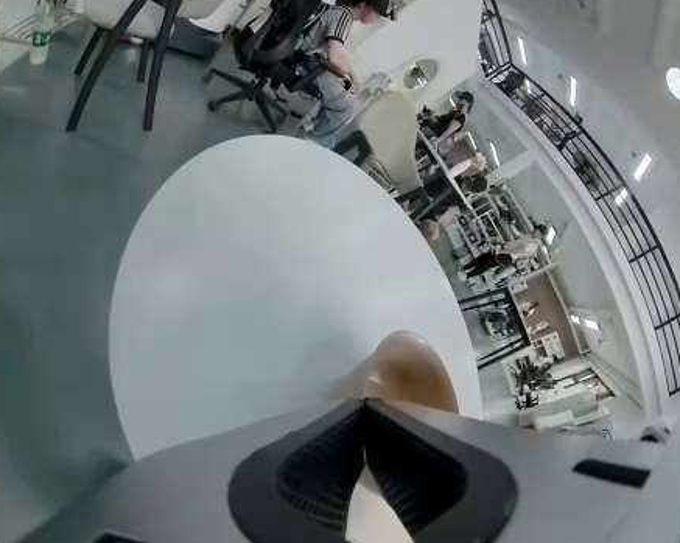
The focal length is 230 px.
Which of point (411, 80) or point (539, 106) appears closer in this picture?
point (411, 80)

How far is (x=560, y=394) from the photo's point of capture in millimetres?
3188

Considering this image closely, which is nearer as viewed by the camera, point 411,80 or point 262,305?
point 262,305

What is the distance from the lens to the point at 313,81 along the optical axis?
1.201m

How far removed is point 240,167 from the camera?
175 mm

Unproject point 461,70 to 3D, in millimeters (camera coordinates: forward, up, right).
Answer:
(2702, 3095, 1787)

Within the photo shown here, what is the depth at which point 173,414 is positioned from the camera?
8.2 cm

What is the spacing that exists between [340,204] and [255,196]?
11.5cm

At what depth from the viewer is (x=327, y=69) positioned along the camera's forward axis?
1.111 meters

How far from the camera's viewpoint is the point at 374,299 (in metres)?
0.244

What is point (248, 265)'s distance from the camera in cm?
14.8

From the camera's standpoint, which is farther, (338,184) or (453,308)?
(453,308)

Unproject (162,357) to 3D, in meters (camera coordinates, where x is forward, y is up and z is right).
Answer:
(0.090, -0.038, -0.081)

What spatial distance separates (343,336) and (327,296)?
0.036 metres

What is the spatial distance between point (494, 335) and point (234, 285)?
4023 mm

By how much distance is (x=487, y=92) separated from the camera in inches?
155.58

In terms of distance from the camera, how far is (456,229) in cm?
410.0

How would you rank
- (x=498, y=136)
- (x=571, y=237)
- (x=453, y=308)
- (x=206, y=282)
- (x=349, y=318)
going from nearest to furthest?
(x=206, y=282) < (x=349, y=318) < (x=453, y=308) < (x=571, y=237) < (x=498, y=136)

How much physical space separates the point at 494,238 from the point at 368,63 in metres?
3.435

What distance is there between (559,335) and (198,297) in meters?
5.727

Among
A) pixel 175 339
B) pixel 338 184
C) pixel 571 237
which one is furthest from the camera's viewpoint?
pixel 571 237

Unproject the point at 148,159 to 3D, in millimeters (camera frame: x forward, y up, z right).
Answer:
(772, 459, -781)

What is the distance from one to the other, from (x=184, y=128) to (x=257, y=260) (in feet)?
4.230
